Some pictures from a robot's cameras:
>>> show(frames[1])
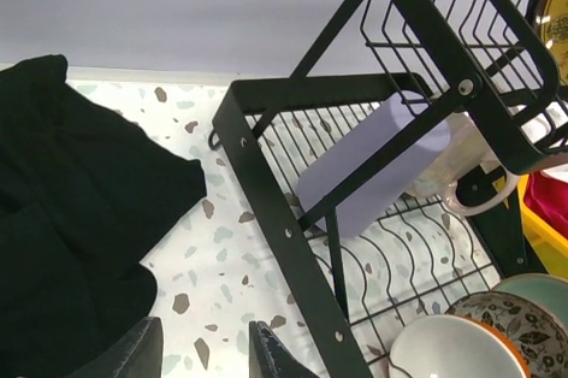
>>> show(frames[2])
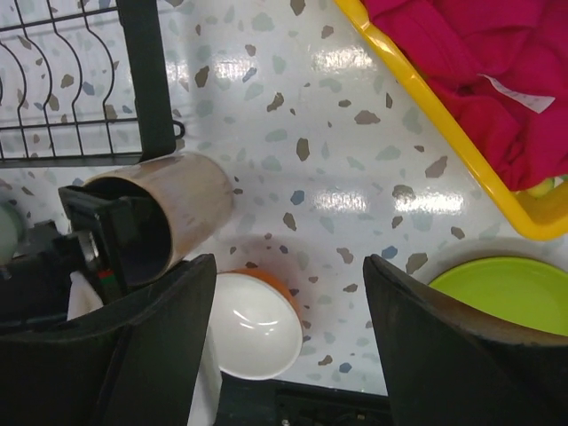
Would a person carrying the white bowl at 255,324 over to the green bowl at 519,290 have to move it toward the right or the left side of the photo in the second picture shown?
right
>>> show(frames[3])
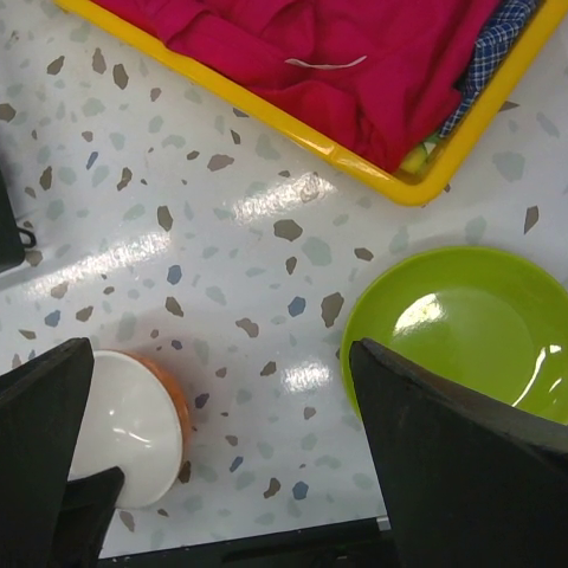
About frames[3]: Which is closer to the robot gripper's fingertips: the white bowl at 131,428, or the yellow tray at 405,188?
yellow tray
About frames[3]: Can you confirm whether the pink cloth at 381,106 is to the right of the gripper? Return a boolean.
true
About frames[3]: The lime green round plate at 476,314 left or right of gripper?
right
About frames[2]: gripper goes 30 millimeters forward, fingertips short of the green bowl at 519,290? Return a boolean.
true
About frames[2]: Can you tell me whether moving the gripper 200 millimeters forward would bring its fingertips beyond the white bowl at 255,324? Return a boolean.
true
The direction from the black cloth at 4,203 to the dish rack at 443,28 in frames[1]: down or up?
up
